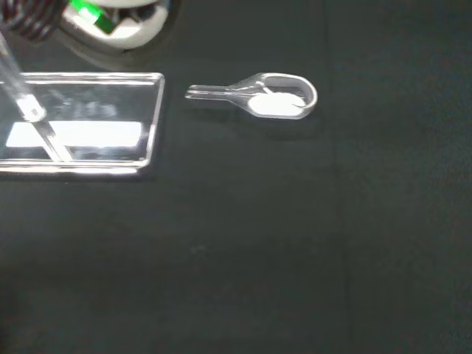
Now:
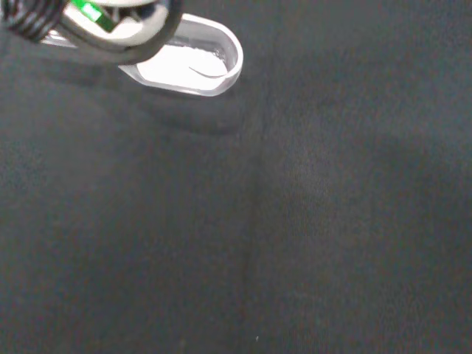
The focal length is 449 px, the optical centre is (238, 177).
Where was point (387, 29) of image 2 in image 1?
[398, 64]
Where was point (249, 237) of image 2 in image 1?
[337, 193]
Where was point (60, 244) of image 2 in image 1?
[229, 207]
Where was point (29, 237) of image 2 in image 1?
[210, 205]
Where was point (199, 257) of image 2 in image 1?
[310, 206]
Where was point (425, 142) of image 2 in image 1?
[433, 130]
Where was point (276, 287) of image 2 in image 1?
[359, 217]
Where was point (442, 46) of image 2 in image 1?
[434, 71]
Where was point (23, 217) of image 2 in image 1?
[203, 196]
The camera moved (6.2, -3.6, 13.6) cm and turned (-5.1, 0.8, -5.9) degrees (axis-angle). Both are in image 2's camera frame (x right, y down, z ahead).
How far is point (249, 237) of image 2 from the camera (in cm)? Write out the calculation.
In image 1: (337, 193)
Lens distortion: small
Corrected for the turn = (337, 193) rotated by (5.1, -0.8, 5.9) degrees = (330, 163)
Parallax in x = 330 − 249 = 81 px
Pixels from centre = 330 − 238 = 92 px
Depth = (focal length × move right − pixels from centre × move ahead) ÷ parallax = (449 × 6.2 − 92 × 13.6) ÷ 81 = (2783.8 − 1251.2) ÷ 81 = 1532.6 ÷ 81 = 18.9 cm
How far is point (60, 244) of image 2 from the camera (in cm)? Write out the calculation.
In image 1: (229, 207)
Lens distortion: small
Corrected for the turn = (229, 207) rotated by (5.1, -0.8, 5.9) degrees = (222, 166)
Parallax in x = 222 − 60 = 162 px
Pixels from centre = 222 − 238 = -16 px
Depth = (focal length × move right − pixels from centre × move ahead) ÷ parallax = (449 × 6.2 − (-16) × 13.6) ÷ 162 = (2783.8 − (-217.6)) ÷ 162 = 3001.4 ÷ 162 = 18.5 cm
